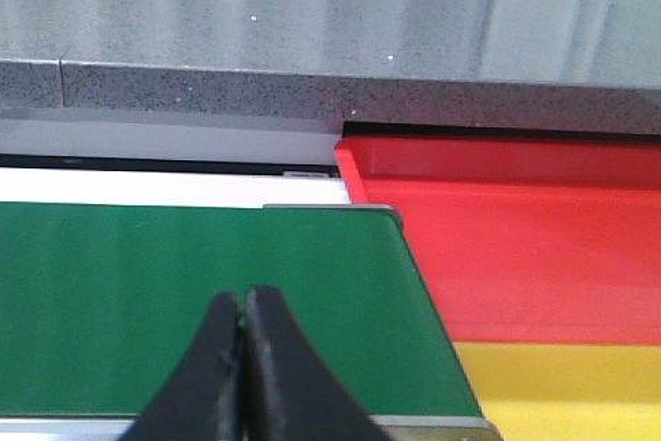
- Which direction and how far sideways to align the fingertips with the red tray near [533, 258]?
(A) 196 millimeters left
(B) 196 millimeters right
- B
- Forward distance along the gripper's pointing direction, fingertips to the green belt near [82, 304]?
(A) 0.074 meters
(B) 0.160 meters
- B
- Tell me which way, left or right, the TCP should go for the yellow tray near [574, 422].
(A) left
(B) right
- B
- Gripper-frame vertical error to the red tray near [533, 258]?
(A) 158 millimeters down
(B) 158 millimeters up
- A
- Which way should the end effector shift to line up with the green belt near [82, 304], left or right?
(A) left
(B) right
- A
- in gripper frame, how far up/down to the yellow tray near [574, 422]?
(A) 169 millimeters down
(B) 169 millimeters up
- A
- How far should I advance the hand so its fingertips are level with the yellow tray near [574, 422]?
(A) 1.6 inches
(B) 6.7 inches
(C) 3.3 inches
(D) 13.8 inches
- B
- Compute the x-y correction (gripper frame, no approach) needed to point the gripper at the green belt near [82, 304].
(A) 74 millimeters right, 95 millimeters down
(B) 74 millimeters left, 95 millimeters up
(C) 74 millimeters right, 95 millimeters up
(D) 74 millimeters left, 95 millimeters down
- D
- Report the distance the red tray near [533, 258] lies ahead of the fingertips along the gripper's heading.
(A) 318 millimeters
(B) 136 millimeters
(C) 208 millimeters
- A
